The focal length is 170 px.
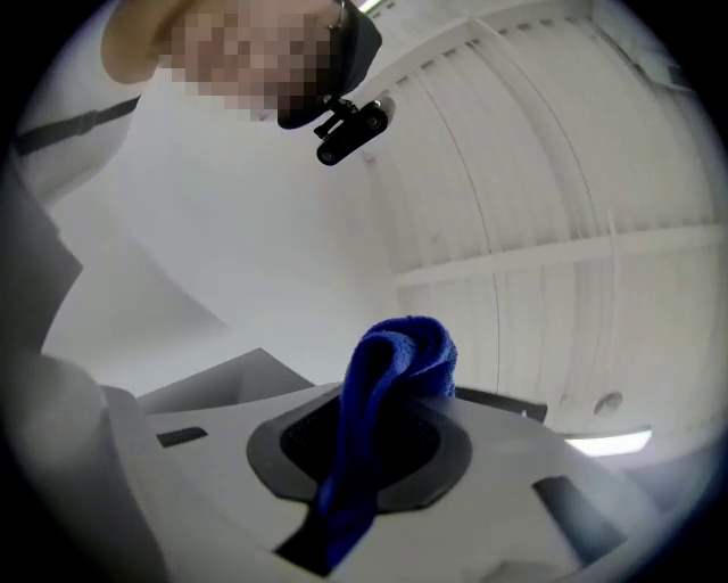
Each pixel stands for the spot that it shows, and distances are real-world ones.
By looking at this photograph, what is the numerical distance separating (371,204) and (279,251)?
768 millimetres

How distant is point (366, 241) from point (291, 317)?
67.7 cm

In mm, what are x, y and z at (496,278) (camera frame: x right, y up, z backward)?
(899, 79, -1019)

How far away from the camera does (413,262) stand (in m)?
1.435

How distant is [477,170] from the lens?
3.000 ft

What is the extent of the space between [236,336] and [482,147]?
1764mm

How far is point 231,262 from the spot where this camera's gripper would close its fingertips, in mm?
735

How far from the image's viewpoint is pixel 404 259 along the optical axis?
145.7cm

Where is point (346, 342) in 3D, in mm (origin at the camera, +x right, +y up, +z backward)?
(-114, -304, -972)

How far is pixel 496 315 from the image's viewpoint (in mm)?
1071

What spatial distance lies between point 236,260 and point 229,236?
104 millimetres

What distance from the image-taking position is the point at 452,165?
100.3cm

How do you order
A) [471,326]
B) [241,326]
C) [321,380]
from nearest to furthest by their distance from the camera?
[241,326], [321,380], [471,326]

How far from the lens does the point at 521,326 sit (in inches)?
37.35

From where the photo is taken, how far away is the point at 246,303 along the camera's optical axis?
24.51 inches

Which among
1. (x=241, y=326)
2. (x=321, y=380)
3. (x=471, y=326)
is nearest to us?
(x=241, y=326)

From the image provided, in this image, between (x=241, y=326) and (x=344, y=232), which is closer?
(x=241, y=326)

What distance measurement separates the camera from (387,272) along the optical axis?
1.261m

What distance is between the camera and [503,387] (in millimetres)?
1092

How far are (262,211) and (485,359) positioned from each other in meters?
1.790

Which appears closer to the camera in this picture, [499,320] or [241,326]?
[241,326]

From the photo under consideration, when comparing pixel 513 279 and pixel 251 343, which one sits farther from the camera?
pixel 513 279

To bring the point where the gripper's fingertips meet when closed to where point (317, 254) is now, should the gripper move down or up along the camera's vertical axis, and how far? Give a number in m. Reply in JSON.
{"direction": "up", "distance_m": 0.238}

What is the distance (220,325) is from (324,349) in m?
0.510

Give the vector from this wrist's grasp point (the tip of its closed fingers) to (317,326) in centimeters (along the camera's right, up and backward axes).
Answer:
(-23.9, -13.3, -74.6)

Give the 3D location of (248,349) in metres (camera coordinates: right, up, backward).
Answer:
(-0.487, -0.245, -0.613)

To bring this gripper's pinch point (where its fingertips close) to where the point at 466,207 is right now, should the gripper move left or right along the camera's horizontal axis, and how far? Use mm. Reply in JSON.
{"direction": "right", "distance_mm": 716}
